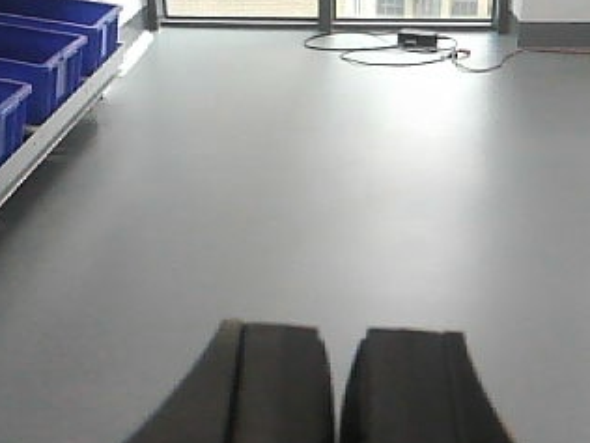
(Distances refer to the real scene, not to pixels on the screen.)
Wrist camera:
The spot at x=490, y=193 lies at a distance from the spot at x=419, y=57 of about 145 centimeters.
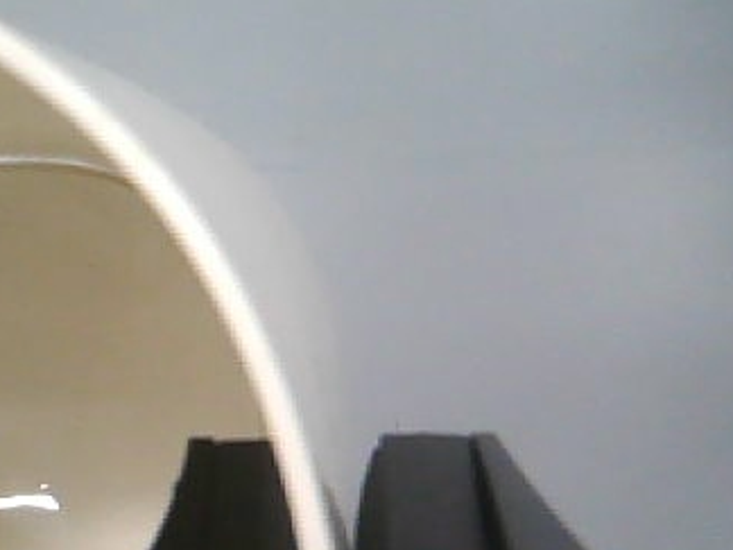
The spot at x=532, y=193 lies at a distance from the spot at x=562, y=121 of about 10 centimeters.
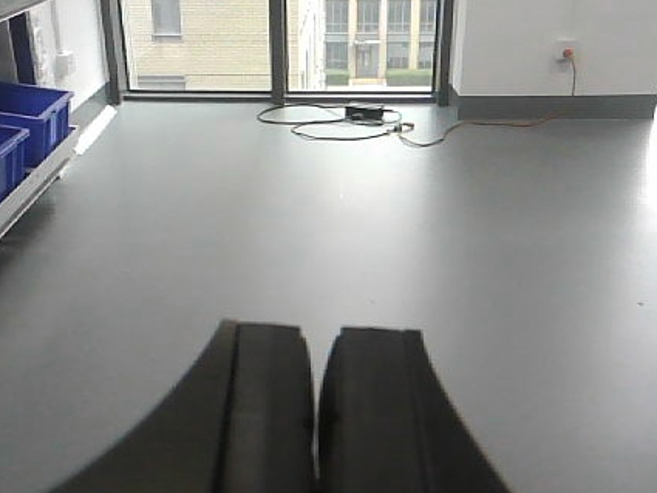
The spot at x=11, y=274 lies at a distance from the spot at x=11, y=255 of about 12 centimeters.
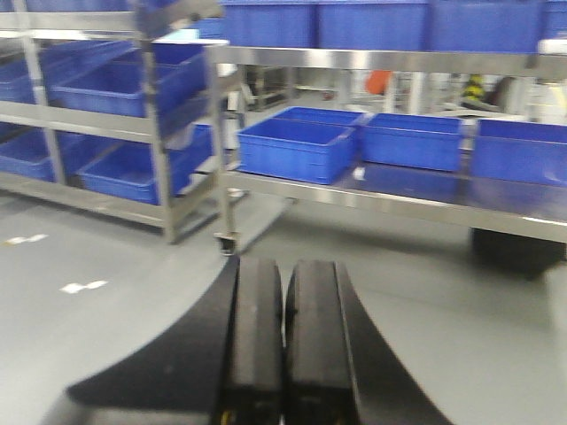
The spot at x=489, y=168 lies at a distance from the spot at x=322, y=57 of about 80 centimeters.
